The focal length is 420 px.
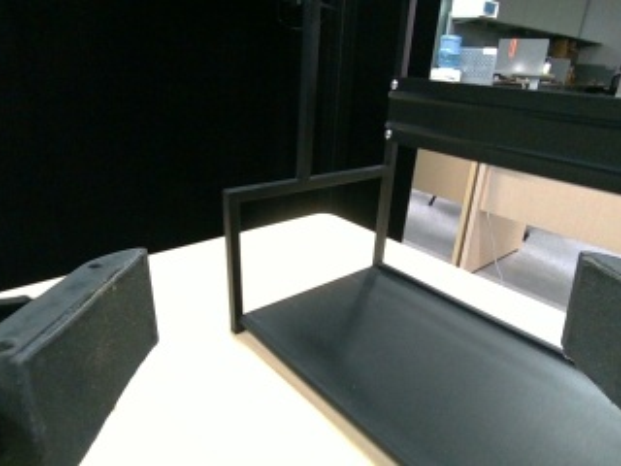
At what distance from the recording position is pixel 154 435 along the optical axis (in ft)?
0.940

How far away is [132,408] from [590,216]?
148.5 centimetres

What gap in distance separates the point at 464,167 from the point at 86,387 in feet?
5.563

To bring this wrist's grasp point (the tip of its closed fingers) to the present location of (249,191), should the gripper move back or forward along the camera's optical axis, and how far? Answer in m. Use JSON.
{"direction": "forward", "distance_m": 0.226}

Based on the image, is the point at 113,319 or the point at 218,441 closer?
the point at 113,319

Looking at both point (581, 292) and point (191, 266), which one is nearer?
point (581, 292)

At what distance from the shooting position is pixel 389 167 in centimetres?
43.8

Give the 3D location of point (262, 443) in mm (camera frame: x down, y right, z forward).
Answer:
(143, -32, 285)

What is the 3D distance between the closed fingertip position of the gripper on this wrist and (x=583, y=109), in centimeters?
25.1

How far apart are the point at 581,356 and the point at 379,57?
137.5cm

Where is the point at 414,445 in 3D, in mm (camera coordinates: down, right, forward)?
(143, 70, 282)

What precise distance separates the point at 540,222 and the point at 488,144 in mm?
1322

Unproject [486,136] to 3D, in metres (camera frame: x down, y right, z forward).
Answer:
(-0.077, 0.140, 0.333)

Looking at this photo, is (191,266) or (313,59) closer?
(313,59)

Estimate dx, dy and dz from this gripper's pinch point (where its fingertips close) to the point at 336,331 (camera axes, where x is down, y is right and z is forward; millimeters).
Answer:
(85, 14, 281)

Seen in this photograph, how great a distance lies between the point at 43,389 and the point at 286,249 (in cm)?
50.7

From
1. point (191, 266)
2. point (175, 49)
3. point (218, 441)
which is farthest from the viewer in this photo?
point (175, 49)

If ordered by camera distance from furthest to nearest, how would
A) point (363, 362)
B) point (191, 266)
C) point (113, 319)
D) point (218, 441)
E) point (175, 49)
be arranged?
point (175, 49) > point (191, 266) > point (363, 362) > point (218, 441) > point (113, 319)

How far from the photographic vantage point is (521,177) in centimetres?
148.9

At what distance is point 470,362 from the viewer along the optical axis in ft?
1.201

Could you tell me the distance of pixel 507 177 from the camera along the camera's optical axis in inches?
60.15

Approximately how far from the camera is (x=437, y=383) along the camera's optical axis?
1.112 ft

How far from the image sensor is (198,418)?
0.302m

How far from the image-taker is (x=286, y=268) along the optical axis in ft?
1.698

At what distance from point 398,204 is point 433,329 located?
4.128 feet

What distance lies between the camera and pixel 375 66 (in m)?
1.343

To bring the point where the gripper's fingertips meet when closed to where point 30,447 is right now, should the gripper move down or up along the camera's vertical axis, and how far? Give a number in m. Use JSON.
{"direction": "down", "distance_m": 0.024}
